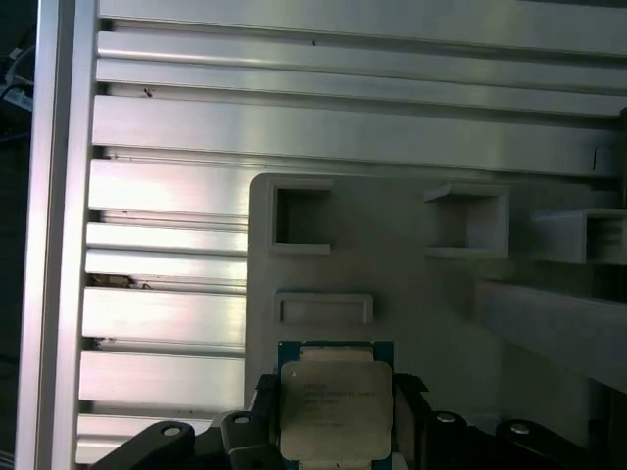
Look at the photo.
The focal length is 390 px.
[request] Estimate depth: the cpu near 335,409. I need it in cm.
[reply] approx. 14.8 centimetres
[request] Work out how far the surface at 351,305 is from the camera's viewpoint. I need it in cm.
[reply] approx. 22.6 centimetres
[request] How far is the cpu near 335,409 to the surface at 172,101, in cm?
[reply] approx. 20.1 centimetres
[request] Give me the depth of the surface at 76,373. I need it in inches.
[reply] approx. 9.4 inches
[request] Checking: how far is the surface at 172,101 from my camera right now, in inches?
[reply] approx. 9.4 inches
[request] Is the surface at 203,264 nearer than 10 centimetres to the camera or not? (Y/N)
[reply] N
